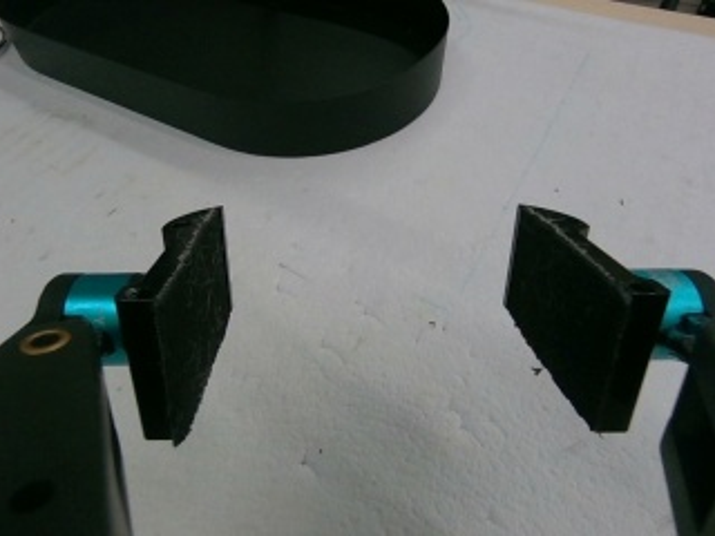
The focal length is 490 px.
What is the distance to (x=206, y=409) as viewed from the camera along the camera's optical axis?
0.15 meters

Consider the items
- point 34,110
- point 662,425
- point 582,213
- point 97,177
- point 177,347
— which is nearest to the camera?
point 177,347

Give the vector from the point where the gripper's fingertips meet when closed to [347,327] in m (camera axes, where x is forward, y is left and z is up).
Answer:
(0.055, 0.006, -0.014)

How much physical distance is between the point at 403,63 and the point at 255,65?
0.09 metres

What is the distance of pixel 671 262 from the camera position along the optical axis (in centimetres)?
18.3

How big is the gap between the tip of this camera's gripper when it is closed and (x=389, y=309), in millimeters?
61

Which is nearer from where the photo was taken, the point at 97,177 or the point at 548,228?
the point at 548,228

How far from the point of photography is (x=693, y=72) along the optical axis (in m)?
0.27

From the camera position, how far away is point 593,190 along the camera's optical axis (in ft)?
0.69

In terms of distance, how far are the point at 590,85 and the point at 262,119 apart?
0.567 feet

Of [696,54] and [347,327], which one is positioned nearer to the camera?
[347,327]

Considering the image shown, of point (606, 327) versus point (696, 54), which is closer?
point (606, 327)

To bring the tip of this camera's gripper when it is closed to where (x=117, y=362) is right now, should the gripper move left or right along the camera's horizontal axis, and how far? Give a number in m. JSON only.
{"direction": "left", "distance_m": 0.043}

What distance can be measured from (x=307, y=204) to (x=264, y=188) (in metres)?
0.02

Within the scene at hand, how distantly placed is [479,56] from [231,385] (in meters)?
0.23

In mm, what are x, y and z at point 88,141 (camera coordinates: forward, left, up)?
(239, 137, 64)

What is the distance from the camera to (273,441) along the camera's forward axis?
143 millimetres

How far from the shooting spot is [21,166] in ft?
0.74

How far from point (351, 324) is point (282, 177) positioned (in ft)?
0.28

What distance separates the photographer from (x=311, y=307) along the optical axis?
17.3 centimetres

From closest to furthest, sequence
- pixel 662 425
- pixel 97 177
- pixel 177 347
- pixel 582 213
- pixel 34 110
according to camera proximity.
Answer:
pixel 177 347 → pixel 662 425 → pixel 582 213 → pixel 97 177 → pixel 34 110

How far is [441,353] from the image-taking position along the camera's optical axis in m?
0.16

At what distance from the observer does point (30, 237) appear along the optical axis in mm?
197

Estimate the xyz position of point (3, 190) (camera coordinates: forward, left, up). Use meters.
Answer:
(0.216, 0.165, 0.036)

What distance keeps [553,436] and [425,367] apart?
0.04 meters

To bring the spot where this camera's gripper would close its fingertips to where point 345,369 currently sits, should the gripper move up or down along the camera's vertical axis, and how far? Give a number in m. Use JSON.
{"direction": "down", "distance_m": 0.026}

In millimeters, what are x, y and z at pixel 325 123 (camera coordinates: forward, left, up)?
(214, 15, 64)
